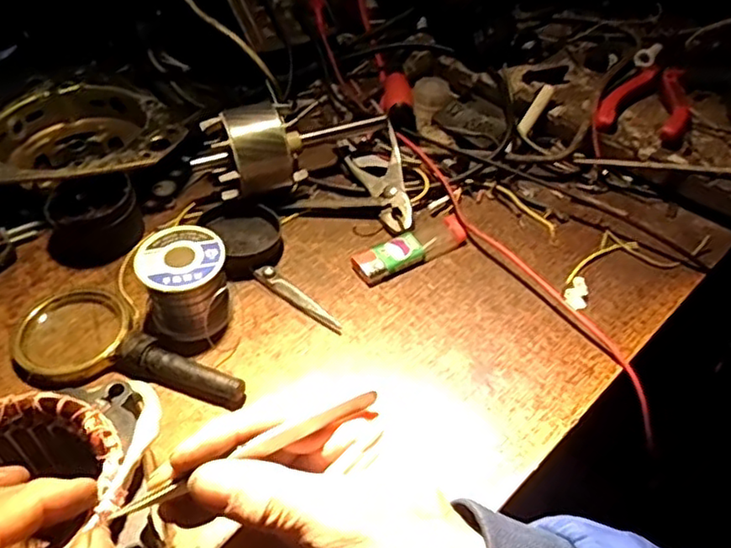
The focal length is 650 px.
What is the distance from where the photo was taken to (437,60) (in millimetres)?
583

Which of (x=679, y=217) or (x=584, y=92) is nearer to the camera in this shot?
(x=679, y=217)

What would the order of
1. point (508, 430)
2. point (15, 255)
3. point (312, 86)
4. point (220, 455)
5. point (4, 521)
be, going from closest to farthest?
1. point (4, 521)
2. point (220, 455)
3. point (508, 430)
4. point (15, 255)
5. point (312, 86)

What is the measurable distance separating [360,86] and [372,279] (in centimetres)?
24.5

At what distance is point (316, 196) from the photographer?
48.8 centimetres

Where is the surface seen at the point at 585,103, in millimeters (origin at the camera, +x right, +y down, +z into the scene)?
(180, -139, 528)

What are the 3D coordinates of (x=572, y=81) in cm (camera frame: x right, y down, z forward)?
(17.9, -16.6, 55.7)

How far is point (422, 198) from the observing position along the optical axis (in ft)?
1.603

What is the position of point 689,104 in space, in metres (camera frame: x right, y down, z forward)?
(0.264, -0.138, 0.526)

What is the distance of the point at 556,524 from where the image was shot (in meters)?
0.299

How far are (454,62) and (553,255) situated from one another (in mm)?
214

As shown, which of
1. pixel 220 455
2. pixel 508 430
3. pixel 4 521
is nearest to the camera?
pixel 4 521

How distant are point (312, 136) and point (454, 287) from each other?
16.0cm

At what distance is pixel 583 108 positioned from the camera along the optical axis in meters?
0.524

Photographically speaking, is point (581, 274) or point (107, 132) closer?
point (581, 274)

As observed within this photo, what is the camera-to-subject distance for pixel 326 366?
390mm

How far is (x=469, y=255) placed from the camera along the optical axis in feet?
1.496

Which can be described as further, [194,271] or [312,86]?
[312,86]

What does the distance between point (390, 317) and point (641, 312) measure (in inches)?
6.49

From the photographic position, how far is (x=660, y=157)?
1.582 ft

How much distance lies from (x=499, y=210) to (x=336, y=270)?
0.138 meters

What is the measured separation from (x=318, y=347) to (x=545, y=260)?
17.3 centimetres

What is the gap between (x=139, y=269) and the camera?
0.378m
